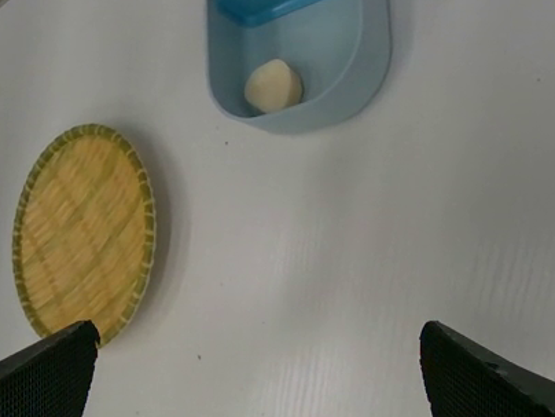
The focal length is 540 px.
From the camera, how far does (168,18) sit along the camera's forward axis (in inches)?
16.39

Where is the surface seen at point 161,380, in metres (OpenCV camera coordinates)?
(-0.083, 0.123, 0.373)

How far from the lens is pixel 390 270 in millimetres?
289

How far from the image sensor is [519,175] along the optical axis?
259 millimetres

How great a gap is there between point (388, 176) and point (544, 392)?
210 millimetres

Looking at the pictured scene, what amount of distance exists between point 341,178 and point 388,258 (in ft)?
0.179

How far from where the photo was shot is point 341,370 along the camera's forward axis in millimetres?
296

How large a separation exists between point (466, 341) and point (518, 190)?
0.513 ft

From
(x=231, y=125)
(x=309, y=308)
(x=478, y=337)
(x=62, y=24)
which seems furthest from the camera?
(x=62, y=24)

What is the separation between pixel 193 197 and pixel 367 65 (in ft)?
0.515

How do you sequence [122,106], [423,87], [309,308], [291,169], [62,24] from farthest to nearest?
[62,24] > [122,106] > [291,169] > [309,308] > [423,87]

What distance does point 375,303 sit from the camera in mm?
291

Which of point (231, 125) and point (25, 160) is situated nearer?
point (231, 125)

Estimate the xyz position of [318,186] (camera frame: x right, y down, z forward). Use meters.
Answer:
(0.024, -0.012, 0.322)

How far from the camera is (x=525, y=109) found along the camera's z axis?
0.860 feet

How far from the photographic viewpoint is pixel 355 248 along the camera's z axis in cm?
30.3

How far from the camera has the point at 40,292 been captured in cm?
44.3

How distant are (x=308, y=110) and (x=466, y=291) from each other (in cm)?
12.2

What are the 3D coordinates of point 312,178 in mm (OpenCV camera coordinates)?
(21, -17, 324)

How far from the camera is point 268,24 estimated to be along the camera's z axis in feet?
1.161

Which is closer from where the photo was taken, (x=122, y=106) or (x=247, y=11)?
(x=247, y=11)

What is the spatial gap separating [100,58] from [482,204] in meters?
0.337

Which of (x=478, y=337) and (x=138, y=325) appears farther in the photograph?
(x=138, y=325)
